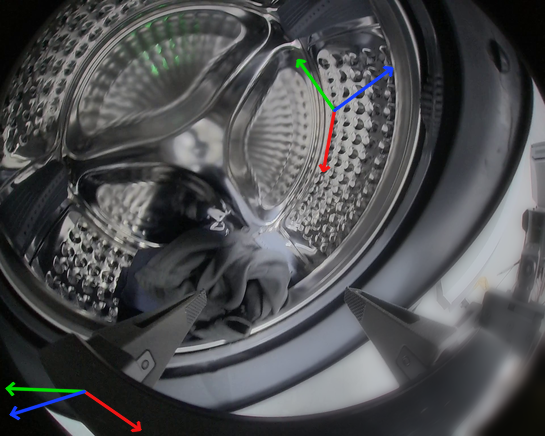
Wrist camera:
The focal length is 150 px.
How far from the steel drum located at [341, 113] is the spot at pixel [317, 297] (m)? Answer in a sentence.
It comes to 0.310 m.
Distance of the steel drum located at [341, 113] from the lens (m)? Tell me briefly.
Roughly 0.226 m from the viewpoint.
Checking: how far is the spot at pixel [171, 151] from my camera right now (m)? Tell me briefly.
Estimated at 0.192 m.
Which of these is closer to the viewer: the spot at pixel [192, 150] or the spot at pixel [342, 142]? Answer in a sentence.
The closer one is the spot at pixel [192, 150].
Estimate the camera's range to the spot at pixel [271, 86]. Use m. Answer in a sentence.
The camera is 0.201 m from the spot at pixel [271, 86].
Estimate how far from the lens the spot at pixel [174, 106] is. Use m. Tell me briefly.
0.152 m.
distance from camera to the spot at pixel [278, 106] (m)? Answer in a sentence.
It's 0.237 m away.
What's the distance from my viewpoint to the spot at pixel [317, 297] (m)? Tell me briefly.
Approximately 0.161 m.
